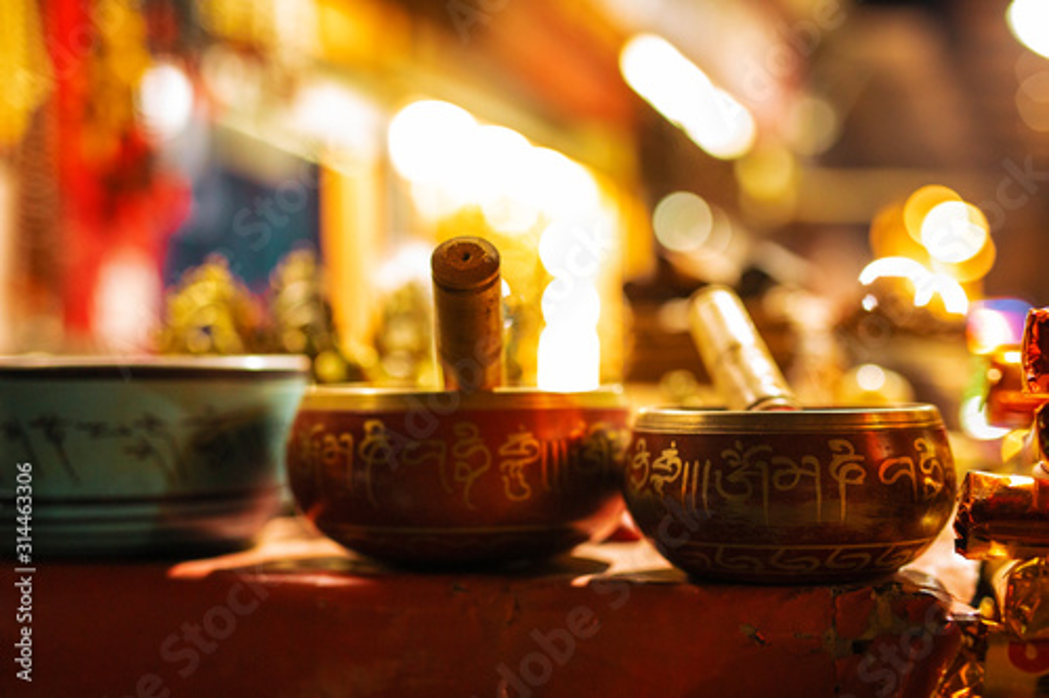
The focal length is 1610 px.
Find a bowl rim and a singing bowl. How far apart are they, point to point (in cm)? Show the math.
Bowl rim: at (452, 397), depth ≈ 57.9 cm
Singing bowl: at (460, 470), depth ≈ 57.5 cm
Offset across the image ≈ 2.6 cm
Depth offset = 57.9 − 57.5 = 0.4 cm
Distance = √(offset across the image² + depth offset²) = √(2.6² + 0.4²) = 2.6 cm
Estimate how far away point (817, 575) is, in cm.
54.5
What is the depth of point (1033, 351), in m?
0.51
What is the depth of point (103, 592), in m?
0.59
